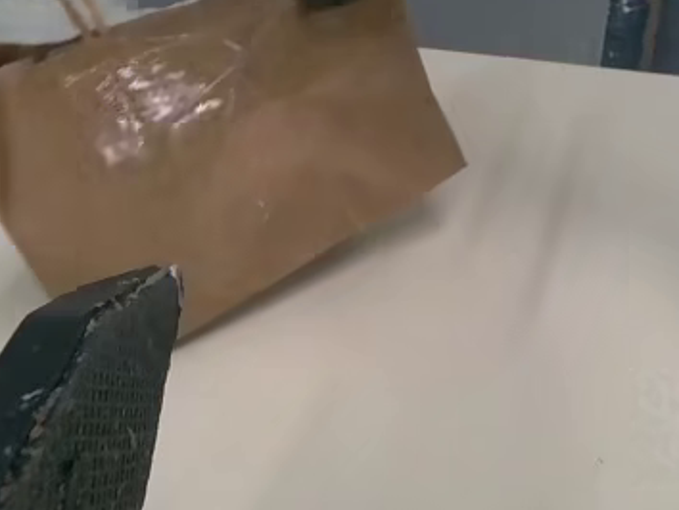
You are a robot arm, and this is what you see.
- Looking at this photo, is the pale bench at column 576, row 386 or pixel column 493, row 261 farther from where the picture was taken?
- pixel column 493, row 261
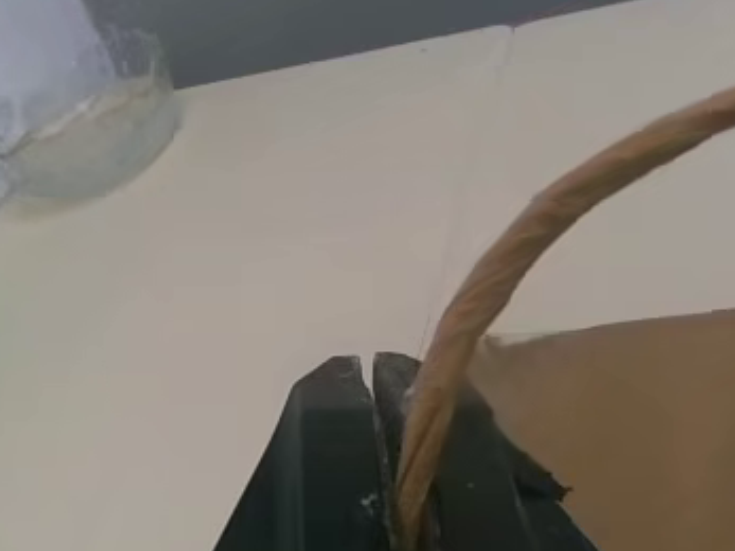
- Looking at this photo, is pixel column 479, row 477 or pixel column 113, row 164 farther from where the picture was taken?
- pixel column 113, row 164
